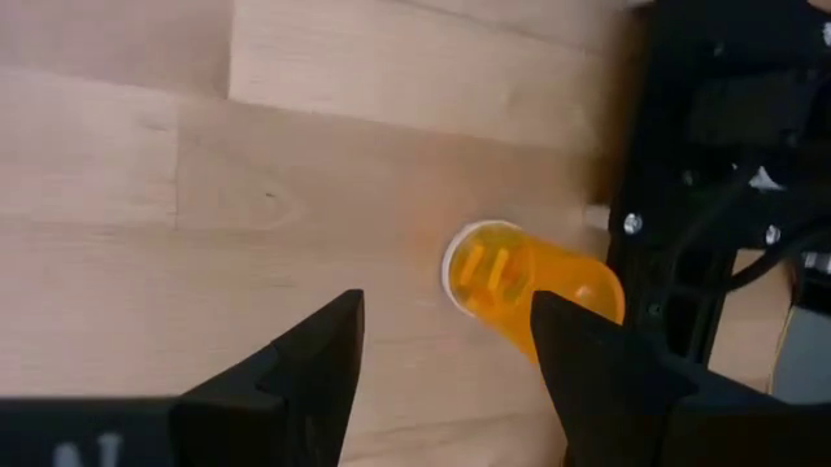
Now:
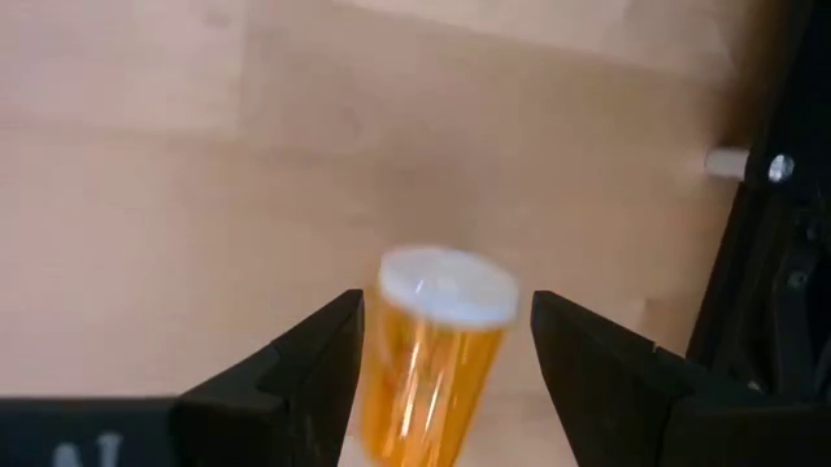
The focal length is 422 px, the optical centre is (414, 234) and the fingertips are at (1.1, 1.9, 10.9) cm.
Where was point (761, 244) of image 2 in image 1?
[627, 283]
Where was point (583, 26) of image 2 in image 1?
[473, 115]
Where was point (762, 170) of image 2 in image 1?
[619, 225]
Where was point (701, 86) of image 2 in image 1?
[572, 155]
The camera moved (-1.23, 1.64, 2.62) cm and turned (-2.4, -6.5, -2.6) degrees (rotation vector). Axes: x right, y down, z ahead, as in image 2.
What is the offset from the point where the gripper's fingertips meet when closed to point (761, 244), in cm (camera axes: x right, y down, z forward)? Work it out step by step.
In image 1: (627, 283)
Lens distortion: small
Without the rotation = (627, 283) rotated by (2.4, 6.5, 2.6) degrees = (688, 279)
Parallax in x = 688 - 761 = -73 px
Pixels from centre = 688 - 414 = 274 px
Depth = (focal length * move right - pixels from centre * move ahead) / parallax = (422 * (-1.23) - 274 * 2.62) / (-73) = (-519.06 - 717.88) / (-73) = -1236.94 / (-73) = 16.9 cm
Right of the camera ~ 14.1 cm
Down from the camera ~ 0.4 cm
Offset = (right, down, depth) - fingertips = (14.1, 0.4, 16.9) - (1.1, 1.9, 10.9) = (13.0, -1.5, 6.0) cm
Is that point where the fingertips would close? no
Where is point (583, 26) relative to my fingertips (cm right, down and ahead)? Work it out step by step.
In image 1: (473, 115)
Lens distortion: small
Without the rotation = (473, 115) rotated by (2.4, 6.5, 2.6) degrees = (530, 97)
Parallax in y = 97 - 26 = 71 px
Pixels from centre = 97 - 234 = -137 px
Depth = (focal length * move down - pixels from centre * move ahead) / parallax = (422 * 1.64 - (-137) * 2.62) / 71 = (692.08 - (-358.94)) / 71 = 1051.02 / 71 = 14.8 cm
Right of the camera = (x - centre x) * depth / focal length = (583 - 414) * 14.8 / 422 = 5.9 cm
Down from the camera = (y - centre y) * depth / focal length = (26 - 234) * 14.8 / 422 = -7.3 cm
Offset = (right, down, depth) - fingertips = (5.9, -7.3, 14.8) - (1.1, 1.9, 10.9) = (4.8, -9.2, 3.9) cm
Is that point where the fingertips would close? no
